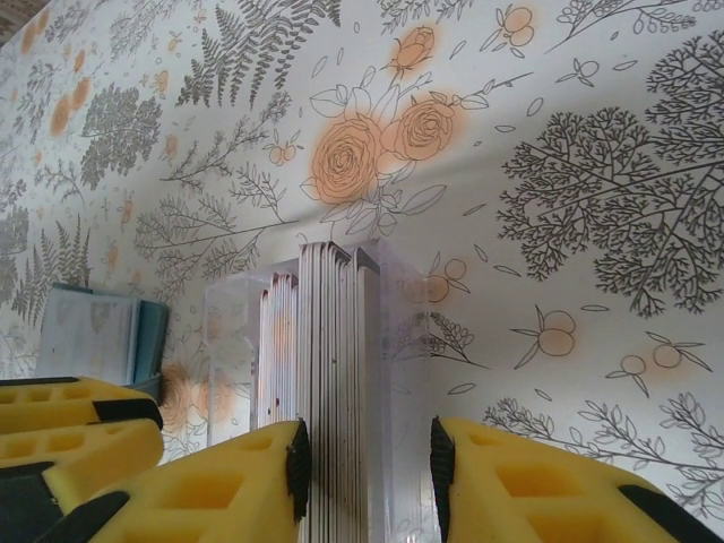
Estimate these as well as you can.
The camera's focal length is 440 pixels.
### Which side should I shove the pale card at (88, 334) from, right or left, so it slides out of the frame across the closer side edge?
Right

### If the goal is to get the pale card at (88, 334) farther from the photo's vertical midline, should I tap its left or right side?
Right

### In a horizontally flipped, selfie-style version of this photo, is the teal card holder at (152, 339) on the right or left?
Right

